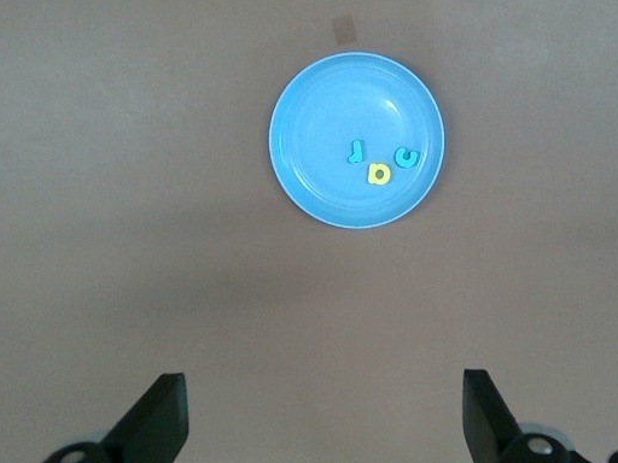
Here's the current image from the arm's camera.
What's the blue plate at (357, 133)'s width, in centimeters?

19.8

